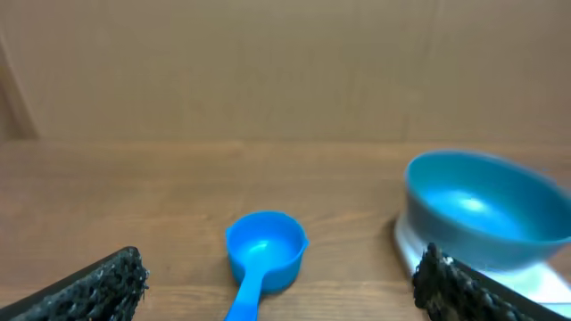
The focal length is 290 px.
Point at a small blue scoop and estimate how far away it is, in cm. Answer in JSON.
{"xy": [266, 240], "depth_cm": 36.2}
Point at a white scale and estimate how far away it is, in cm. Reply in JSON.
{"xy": [536, 281], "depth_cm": 30.8}
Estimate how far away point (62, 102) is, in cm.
58.9
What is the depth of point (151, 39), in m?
0.54
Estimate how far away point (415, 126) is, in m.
0.65
